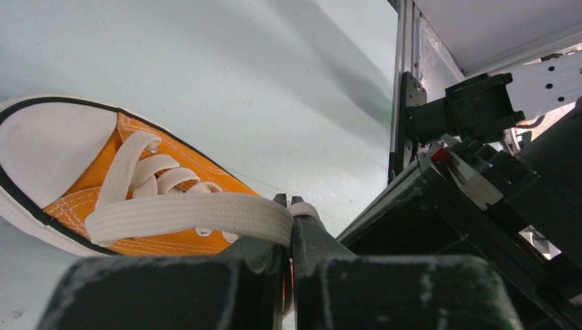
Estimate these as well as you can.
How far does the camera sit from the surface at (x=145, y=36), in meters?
0.228m
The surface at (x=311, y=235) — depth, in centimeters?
9.3cm
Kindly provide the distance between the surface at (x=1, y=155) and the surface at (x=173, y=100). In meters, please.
0.118m
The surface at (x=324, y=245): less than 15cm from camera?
yes
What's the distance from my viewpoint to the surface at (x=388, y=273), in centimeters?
3.2cm
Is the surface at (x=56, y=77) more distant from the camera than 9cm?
yes
